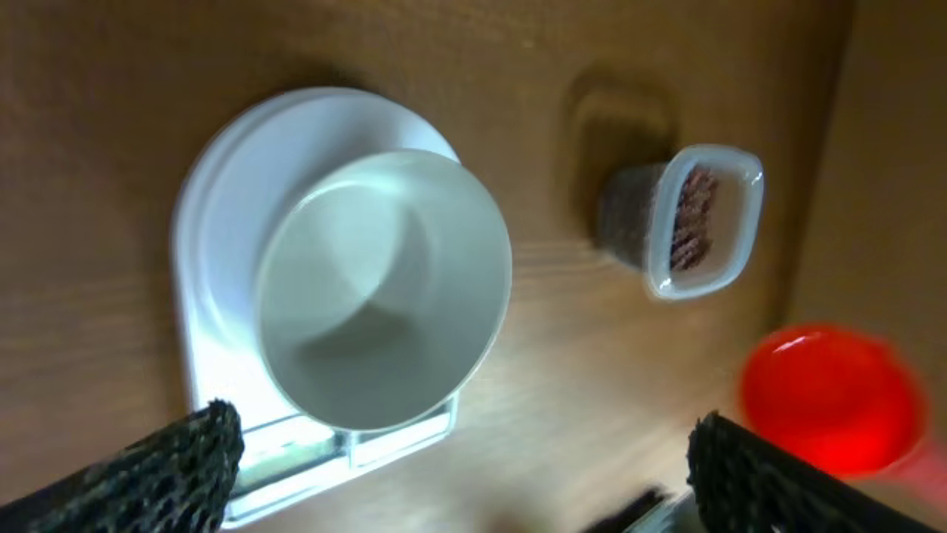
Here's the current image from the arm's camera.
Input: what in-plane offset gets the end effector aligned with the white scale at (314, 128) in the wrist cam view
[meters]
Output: The offset is 0.068 m left and 0.035 m up.
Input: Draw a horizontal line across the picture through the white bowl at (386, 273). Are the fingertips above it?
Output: No.
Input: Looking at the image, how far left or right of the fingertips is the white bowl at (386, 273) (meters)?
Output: It comes to 0.044 m left.
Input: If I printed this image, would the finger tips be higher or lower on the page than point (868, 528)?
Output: In the image, the finger tips appear higher than point (868, 528).
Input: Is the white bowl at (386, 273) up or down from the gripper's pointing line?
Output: For pointing at the white bowl at (386, 273), the required vertical shift in the end effector's frame is down.
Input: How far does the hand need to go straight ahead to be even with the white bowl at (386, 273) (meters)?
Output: Estimated 0.147 m.
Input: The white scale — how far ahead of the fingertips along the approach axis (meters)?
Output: I'd say 0.140 m.
